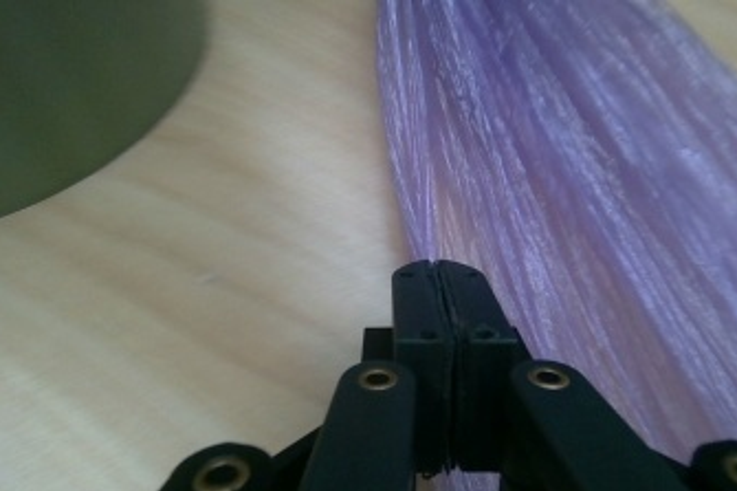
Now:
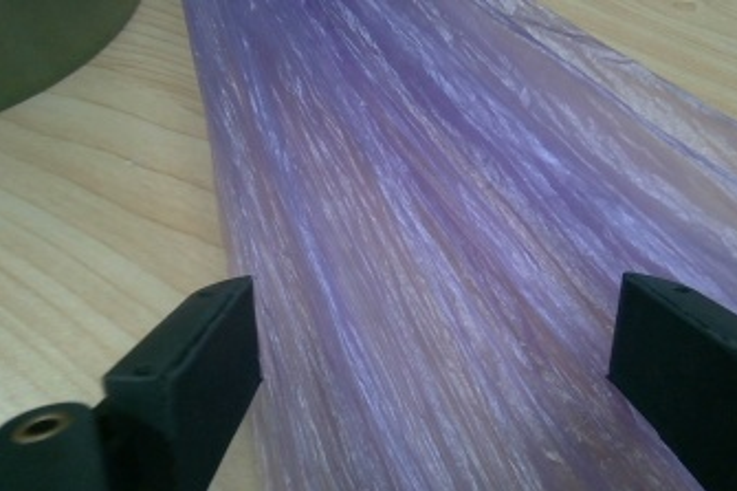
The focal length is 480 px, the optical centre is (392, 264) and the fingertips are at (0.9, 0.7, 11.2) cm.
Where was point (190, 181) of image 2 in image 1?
[285, 310]
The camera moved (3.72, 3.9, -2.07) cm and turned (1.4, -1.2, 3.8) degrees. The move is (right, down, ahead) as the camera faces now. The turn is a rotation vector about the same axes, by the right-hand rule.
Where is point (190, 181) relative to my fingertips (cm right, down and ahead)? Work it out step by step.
Same point in image 1: (285, 310)
Lens distortion: small
Corrected for the turn = (285, 310) rotated by (-1.4, 1.2, -3.8) degrees = (299, 328)
Disparity in y = 328 - 181 = 147 px
Pixels from centre = 328 - 264 = 64 px
Depth = (focal length × move down - pixels from centre × move ahead) / disparity = (480 × 3.9 - 64 × (-2.07)) / 147 = (1872 - (-132.48)) / 147 = 2004.48 / 147 = 13.6 cm
Right of the camera = (x - centre x) × depth / focal length = (190 - 392) × 13.6 / 480 = -5.7 cm
Down from the camera = (y - centre y) × depth / focal length = (181 - 264) × 13.6 / 480 = -2.4 cm
From the fingertips = (right, down, depth) - fingertips = (-5.7, -2.4, 13.6) - (0.9, 0.7, 11.2) = (-6.6, -3.1, 2.4) cm
Between the fingers? no
